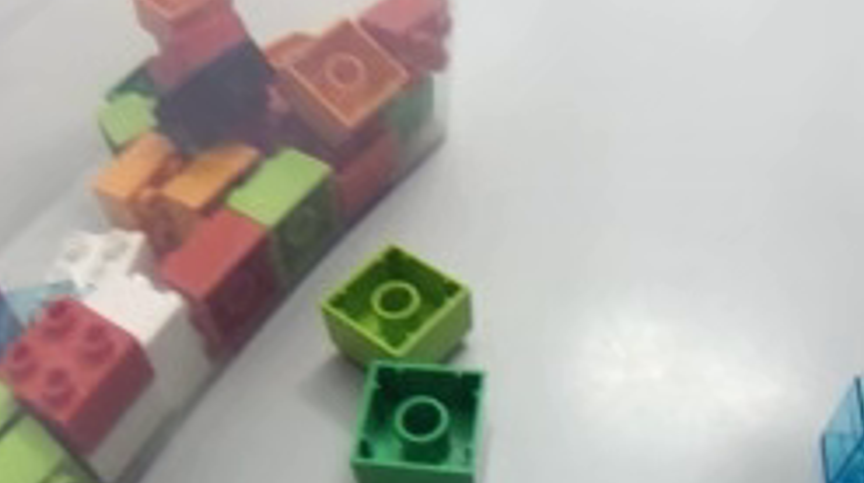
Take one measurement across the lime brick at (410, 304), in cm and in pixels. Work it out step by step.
Actual size: about 3.7 cm
Edge pixels: (353, 362), (442, 273)
Size in pixels = sqrt((442 - 353)^2 + (362 - 273)^2) = 126 px
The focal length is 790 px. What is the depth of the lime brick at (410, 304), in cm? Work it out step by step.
Depth = focal length * actual size / size in pixels = 790 * 3.7 / 126 = 23.2 cm
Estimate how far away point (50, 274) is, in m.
0.158
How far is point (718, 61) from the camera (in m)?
0.339
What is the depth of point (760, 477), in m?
0.214
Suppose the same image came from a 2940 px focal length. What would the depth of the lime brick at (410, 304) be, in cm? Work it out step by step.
Depth = focal length * actual size / size in pixels = 2940 * 3.7 / 126 = 86.3 cm
